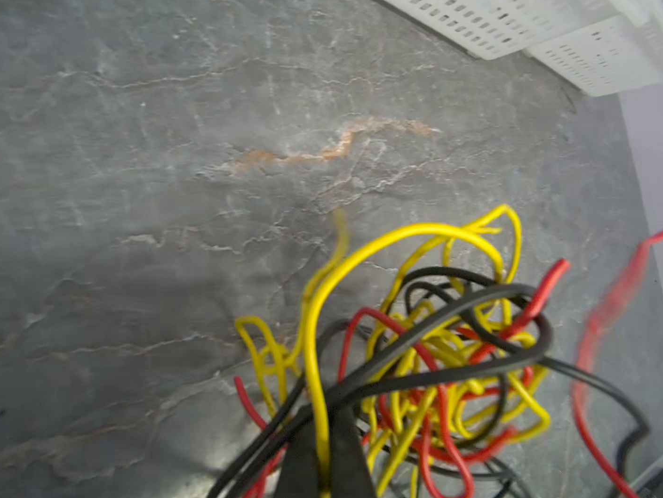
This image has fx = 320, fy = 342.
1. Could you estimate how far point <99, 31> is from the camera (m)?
0.13 m
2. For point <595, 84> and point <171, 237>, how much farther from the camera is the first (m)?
0.29 m
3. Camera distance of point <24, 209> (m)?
0.11 m
